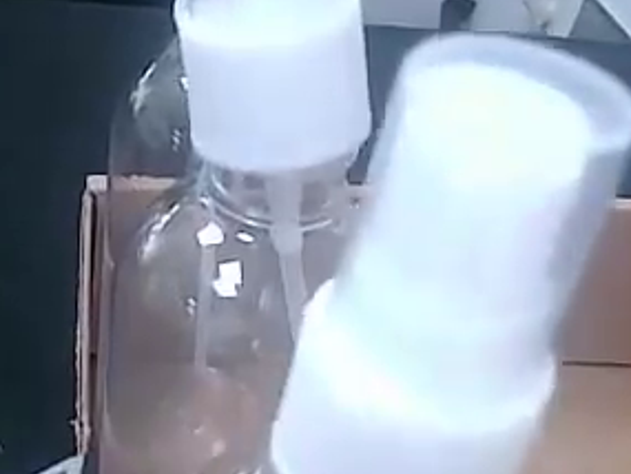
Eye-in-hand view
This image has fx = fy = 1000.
depth to the spot at pixel (379,5): 190.0 centimeters.
3D distance between the spot at pixel (284,306) and the spot at pixel (1,333): 12.4 centimeters.
range to the spot at pixel (94,131): 33.9 centimeters.
closest to lens, the spot at pixel (1,333) or the spot at pixel (284,306): The spot at pixel (284,306).
the spot at pixel (47,98) ↔ the spot at pixel (379,5) distance: 160.8 centimeters.
the spot at pixel (235,3) vs the spot at pixel (47,98) nearer: The spot at pixel (235,3).
real distance the spot at pixel (235,3) to the spot at pixel (94,131): 21.8 centimeters.
the spot at pixel (324,69) depth: 13.7 centimeters.
